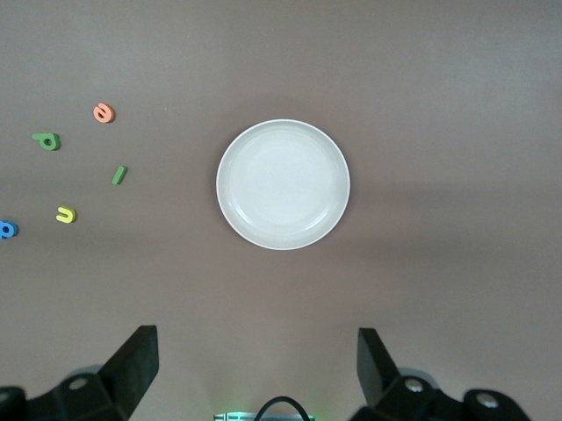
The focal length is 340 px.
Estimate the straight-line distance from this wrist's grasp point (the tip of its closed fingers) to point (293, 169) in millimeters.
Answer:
373

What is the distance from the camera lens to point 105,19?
45.9cm

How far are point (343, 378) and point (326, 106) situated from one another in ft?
1.59

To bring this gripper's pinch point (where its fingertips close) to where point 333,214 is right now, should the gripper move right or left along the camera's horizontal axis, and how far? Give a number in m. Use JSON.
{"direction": "right", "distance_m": 0.088}

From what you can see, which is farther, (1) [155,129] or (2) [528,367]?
(2) [528,367]

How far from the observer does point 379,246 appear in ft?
1.82

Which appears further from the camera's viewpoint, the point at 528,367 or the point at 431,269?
the point at 528,367

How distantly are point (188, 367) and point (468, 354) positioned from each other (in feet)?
1.68

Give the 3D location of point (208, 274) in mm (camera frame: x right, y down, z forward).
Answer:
(-125, 104, 567)

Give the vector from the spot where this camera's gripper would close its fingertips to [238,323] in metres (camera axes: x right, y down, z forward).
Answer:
(-0.068, 0.135, 0.429)

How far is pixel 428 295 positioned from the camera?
58.0 cm

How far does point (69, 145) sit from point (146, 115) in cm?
12.7

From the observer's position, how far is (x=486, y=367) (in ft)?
2.04

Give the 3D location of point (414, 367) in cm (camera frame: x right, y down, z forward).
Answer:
(24.2, 28.7, 62.0)

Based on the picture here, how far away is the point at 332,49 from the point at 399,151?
17.8 cm

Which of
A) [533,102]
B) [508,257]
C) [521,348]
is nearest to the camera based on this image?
[533,102]

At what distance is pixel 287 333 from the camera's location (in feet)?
1.97

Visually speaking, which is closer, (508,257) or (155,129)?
(155,129)

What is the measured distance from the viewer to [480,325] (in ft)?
1.96

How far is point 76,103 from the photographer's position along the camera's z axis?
0.49 metres

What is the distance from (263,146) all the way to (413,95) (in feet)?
0.75

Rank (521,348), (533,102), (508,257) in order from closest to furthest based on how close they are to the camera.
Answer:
(533,102)
(508,257)
(521,348)

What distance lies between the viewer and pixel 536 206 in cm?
53.8

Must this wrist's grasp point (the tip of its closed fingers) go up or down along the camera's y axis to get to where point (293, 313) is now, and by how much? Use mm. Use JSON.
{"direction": "down", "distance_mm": 116}

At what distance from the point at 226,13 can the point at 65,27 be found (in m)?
0.22

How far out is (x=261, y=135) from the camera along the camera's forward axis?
49.6 centimetres

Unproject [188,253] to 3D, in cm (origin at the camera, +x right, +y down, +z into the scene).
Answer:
(-15.6, 6.9, 55.7)
